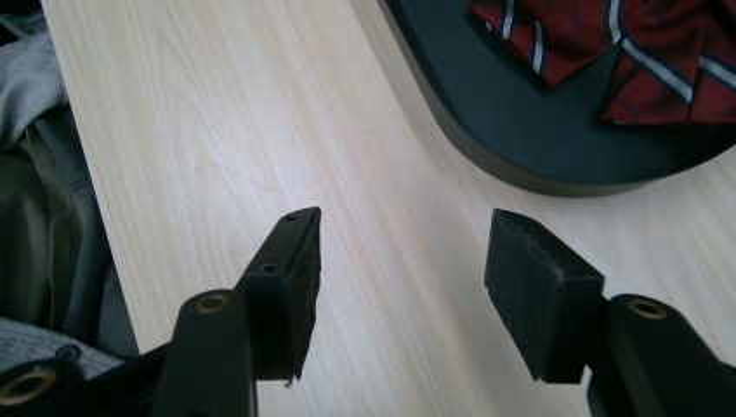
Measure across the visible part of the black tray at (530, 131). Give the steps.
Real size ≈ 13.8 cm
Edge pixels: (410, 67), (701, 161)
Size in the image = √((701 − 410)² + (161 − 67)²) = 306 px
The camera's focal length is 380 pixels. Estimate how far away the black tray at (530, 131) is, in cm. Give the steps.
Distance = focal length × real size / size in the image = 380 × 13.8 / 306 = 17.1 cm
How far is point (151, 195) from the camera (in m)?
0.216
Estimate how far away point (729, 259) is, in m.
0.168
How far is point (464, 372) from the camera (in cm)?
17.6
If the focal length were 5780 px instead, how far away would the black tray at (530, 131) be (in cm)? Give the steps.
Distance = focal length × real size / size in the image = 5780 × 13.8 / 306 = 260.7 cm
